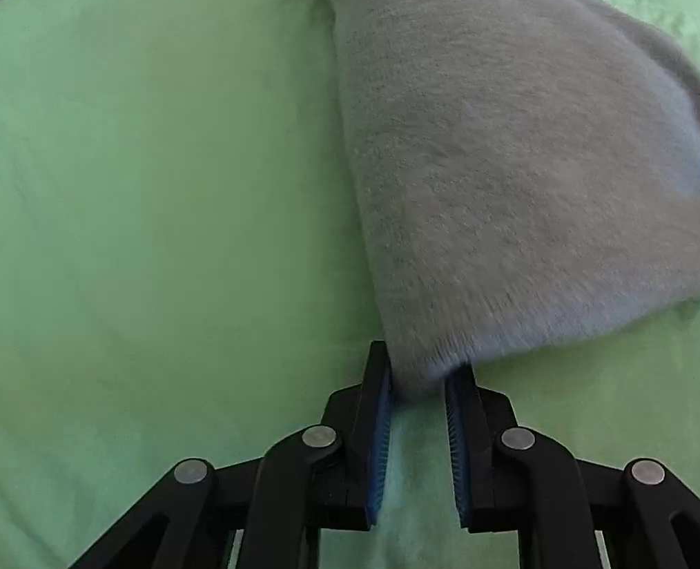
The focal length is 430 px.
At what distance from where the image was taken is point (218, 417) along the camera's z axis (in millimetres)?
116

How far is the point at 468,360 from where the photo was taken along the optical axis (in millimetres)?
104

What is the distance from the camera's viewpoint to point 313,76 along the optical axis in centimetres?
18.6

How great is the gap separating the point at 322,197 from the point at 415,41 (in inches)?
2.66

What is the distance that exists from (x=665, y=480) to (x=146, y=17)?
1.042ft

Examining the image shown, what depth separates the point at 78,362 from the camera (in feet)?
0.379

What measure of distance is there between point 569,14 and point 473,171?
0.406ft

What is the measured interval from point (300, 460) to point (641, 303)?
121mm

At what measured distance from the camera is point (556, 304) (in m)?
0.108

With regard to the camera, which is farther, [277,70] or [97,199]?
[277,70]

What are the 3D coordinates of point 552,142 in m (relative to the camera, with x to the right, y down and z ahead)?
(0.069, -0.049, 0.129)

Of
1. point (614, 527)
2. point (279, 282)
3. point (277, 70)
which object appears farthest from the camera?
point (277, 70)

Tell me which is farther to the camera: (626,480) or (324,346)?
(324,346)

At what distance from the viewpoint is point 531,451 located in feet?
0.232

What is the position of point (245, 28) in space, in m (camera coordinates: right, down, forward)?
(-0.064, -0.139, 0.202)

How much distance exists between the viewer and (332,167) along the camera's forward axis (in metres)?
0.160

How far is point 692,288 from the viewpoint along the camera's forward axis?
0.433 feet

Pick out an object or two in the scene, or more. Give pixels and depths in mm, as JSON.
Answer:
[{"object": "green sheet", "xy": [104, 197], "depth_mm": 143}, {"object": "grey knit garment", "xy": [518, 142], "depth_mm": 126}]
